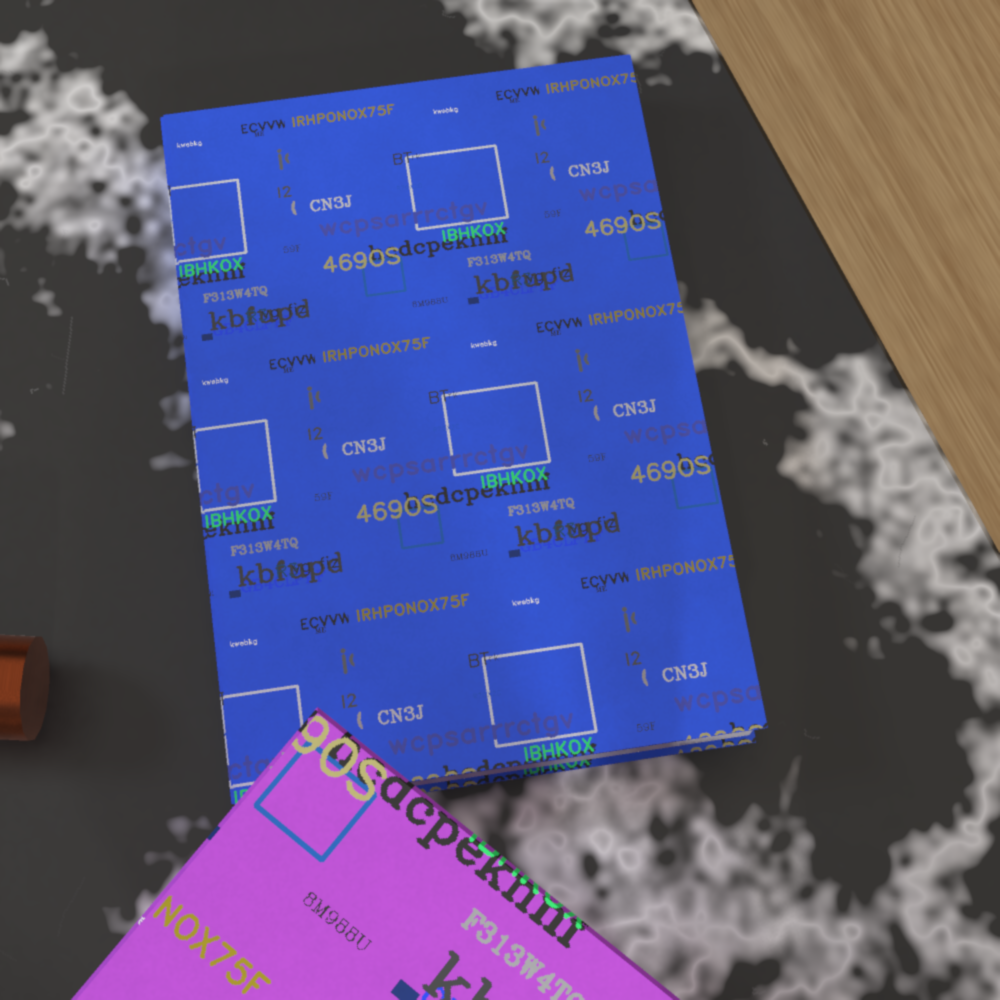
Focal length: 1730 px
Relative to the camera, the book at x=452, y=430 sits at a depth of 46 cm.
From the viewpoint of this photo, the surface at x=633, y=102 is 49 cm away.
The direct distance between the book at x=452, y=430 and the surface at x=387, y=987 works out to 22 cm.
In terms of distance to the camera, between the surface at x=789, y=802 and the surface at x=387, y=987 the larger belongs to the surface at x=789, y=802.
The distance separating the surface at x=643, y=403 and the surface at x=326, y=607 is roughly 10 cm.
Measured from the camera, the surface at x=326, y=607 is 44 cm away.
